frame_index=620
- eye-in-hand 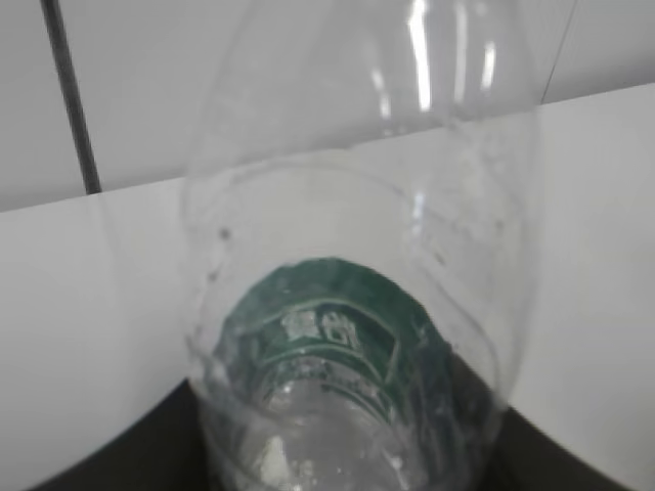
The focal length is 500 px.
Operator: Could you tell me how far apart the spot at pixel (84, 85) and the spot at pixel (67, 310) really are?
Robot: 12.0 centimetres.
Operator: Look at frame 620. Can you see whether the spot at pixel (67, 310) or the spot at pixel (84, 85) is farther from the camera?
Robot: The spot at pixel (84, 85).
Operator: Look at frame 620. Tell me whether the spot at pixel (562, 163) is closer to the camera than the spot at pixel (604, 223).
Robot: No.
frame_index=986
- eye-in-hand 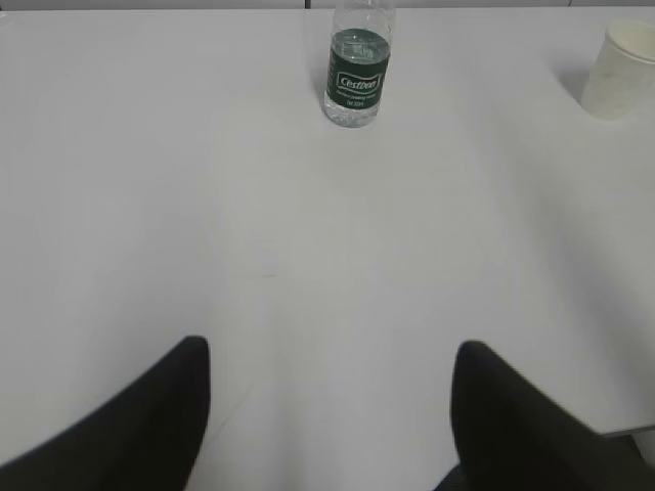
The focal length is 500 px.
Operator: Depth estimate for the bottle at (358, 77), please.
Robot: 46.9 centimetres.
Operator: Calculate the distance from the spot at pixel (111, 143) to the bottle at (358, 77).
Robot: 24.0 centimetres.
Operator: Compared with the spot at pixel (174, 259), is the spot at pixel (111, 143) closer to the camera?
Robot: No.
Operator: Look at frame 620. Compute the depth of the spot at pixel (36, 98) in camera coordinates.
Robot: 25.3 centimetres.
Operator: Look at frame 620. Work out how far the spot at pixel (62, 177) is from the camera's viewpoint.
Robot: 28.3 centimetres.
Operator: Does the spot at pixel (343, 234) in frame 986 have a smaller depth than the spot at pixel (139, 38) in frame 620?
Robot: No.
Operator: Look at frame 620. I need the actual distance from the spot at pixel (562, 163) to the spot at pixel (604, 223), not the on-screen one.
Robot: 7.2 centimetres.
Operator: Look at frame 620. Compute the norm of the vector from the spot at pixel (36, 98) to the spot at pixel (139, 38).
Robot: 5.9 centimetres.
